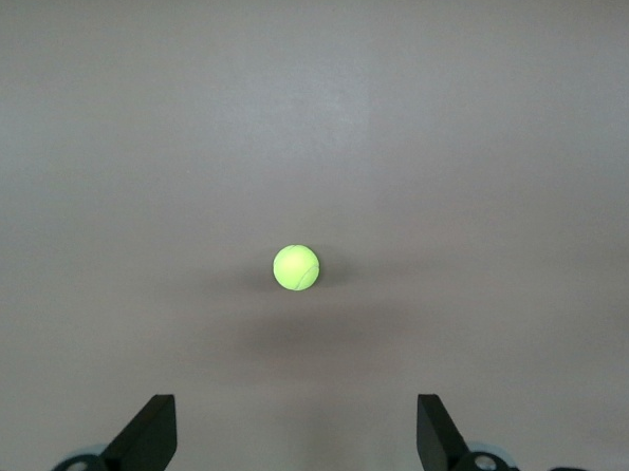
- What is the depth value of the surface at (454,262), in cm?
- Around 61.7 centimetres.
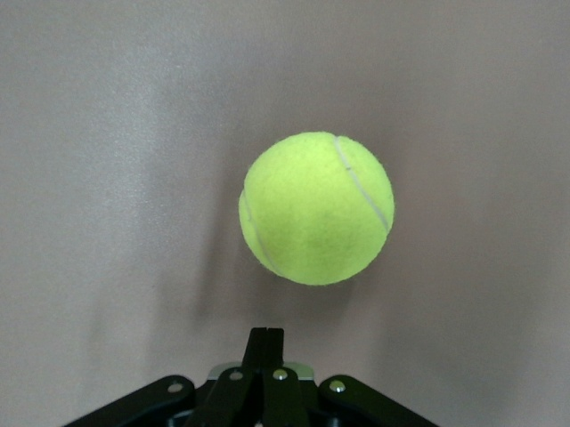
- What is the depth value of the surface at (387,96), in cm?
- Around 16.9 centimetres.
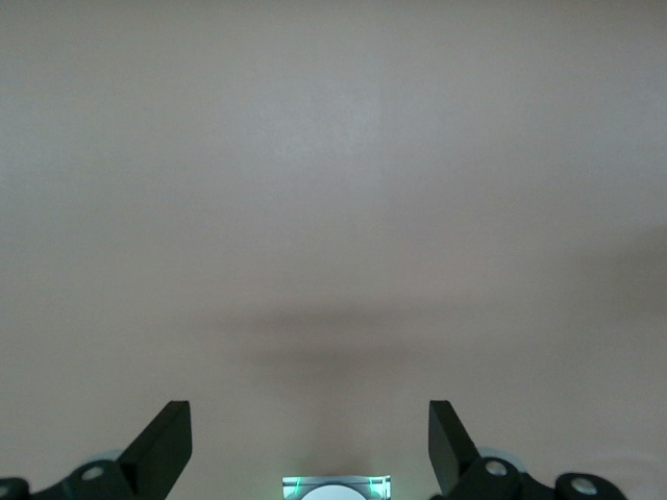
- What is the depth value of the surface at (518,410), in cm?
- Around 69.9 centimetres.
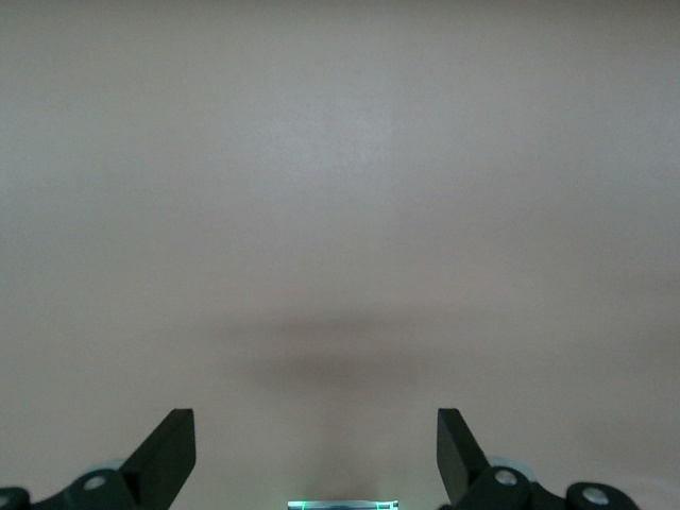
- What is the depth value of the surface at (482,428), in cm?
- Around 69.5 centimetres.
